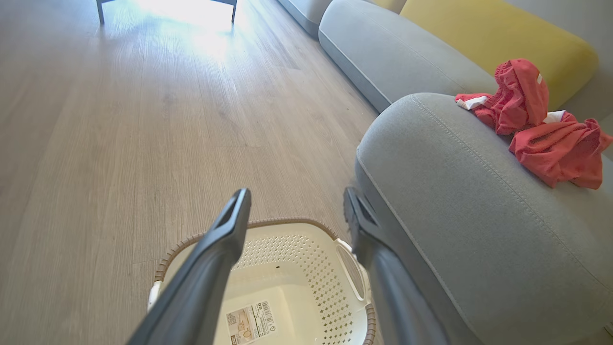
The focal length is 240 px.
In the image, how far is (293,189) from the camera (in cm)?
68.0

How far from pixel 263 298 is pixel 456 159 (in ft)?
1.541

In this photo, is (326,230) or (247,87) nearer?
(326,230)

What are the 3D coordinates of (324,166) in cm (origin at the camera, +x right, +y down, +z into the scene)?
(6.9, 0.5, 79.5)

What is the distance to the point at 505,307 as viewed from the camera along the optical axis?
1.265 feet

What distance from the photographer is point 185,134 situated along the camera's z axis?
0.689 meters

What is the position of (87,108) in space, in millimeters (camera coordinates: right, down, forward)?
(-606, -156, 635)

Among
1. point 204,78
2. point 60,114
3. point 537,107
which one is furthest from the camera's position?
point 204,78

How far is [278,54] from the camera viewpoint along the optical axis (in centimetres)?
128.3

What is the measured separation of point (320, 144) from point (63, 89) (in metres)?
0.801

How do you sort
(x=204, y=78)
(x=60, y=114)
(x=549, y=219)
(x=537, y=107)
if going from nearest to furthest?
1. (x=549, y=219)
2. (x=537, y=107)
3. (x=60, y=114)
4. (x=204, y=78)

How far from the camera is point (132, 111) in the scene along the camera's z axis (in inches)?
26.94

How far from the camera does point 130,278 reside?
0.413m

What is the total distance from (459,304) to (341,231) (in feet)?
0.969

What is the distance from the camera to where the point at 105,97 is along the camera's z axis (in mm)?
682

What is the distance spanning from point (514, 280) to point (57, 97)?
1135 mm

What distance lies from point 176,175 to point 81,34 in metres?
0.774

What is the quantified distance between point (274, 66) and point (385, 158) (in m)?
0.827

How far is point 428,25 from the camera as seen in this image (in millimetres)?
1454

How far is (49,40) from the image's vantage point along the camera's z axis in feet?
2.509

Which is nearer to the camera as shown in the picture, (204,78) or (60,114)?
(60,114)

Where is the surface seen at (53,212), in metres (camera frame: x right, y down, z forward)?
(-0.497, 0.096, 0.442)

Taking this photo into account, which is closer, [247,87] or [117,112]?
[117,112]
